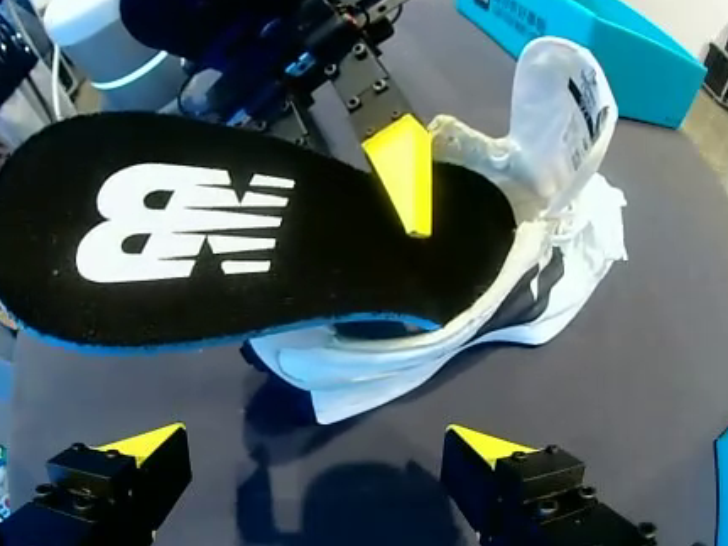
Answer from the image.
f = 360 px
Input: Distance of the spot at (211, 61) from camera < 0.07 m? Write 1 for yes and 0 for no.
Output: 0
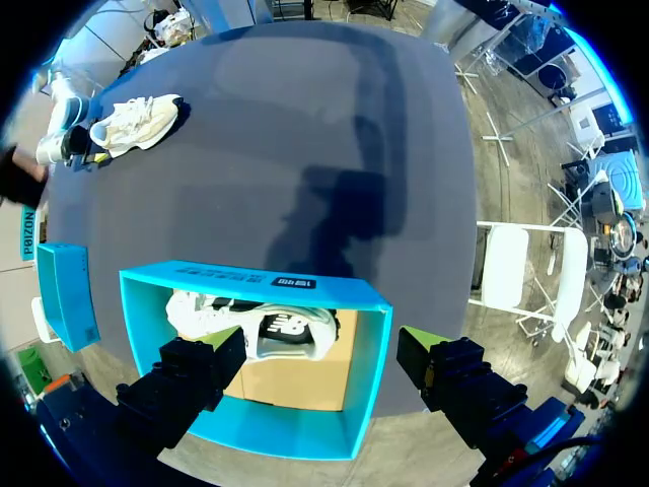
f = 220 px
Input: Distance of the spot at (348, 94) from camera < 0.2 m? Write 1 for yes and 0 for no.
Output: 0
